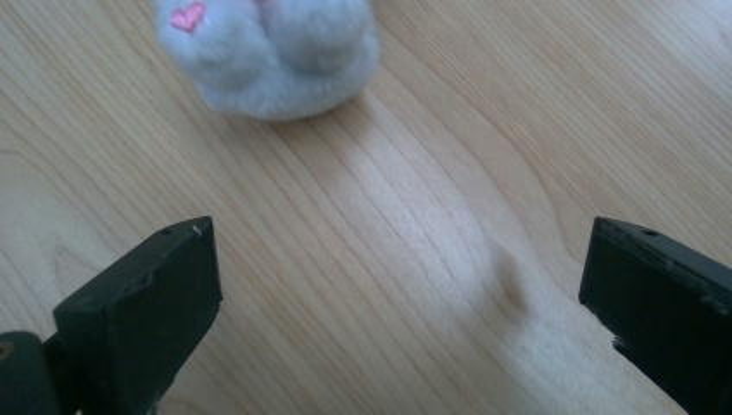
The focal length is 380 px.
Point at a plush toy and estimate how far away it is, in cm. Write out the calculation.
Location: (278, 56)
Edges: (173, 60), (377, 60)
Size in the image = 377 − 173 = 204 px
Real size ≈ 5.7 cm
Distance from the camera = focal length × real size / size in the image = 380 × 5.7 / 204 = 10.6 cm
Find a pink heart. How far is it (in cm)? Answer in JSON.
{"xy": [187, 18], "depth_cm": 8.8}
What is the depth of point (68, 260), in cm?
11.5
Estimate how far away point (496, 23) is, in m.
0.142
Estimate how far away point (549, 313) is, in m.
0.115
